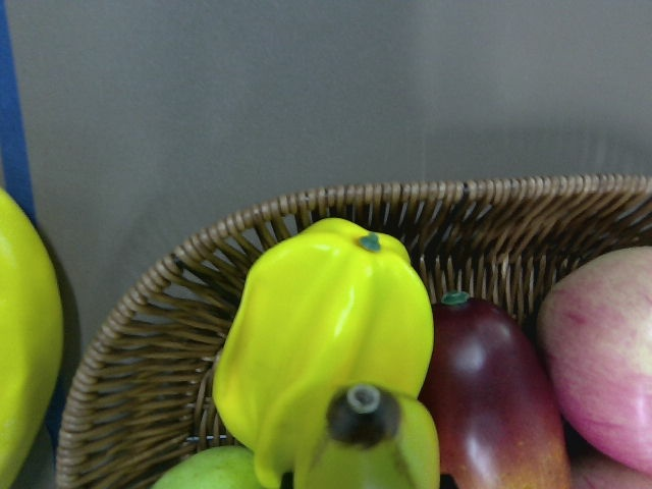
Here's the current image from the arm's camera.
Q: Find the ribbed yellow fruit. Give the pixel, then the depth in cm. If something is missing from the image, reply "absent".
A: [326, 326], 13.7 centimetres
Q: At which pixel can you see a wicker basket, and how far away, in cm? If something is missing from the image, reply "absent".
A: [154, 356], 18.7 centimetres
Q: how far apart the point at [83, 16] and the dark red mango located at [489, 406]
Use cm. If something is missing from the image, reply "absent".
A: About 20.7 centimetres.
